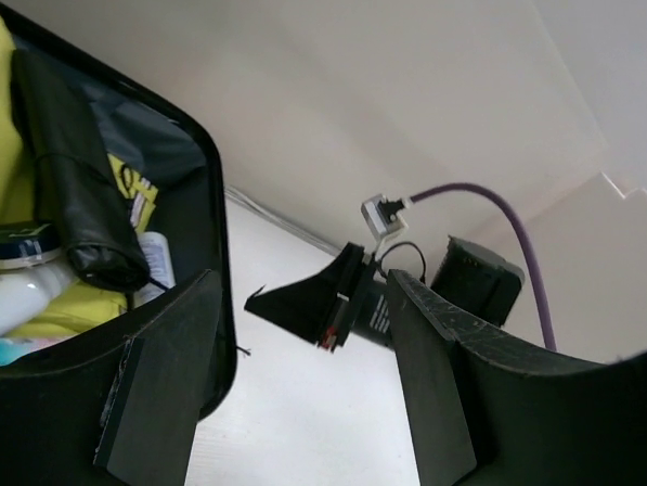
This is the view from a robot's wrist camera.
1. Trimming the picture strip by strip from its bottom, does the black fabric pouch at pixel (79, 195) survive longer than the white bottle at pixel (7, 301)?
a. no
b. yes
b. yes
2. With image rows numbered from the top starting at zero, is the row number of the black fabric pouch smaller than that of the white bottle at pixel (7, 301)?
a. yes
b. no
a. yes
3. If the gripper was sweeping leftward in the camera view to line up with the black fabric pouch and stopped now, which describes its error, stopped short or overshot?
a. stopped short
b. overshot
a. stopped short
4. Which way should the gripper move sideways to bump into the black fabric pouch, left or right, from the camera's view?
a. right
b. left
b. left
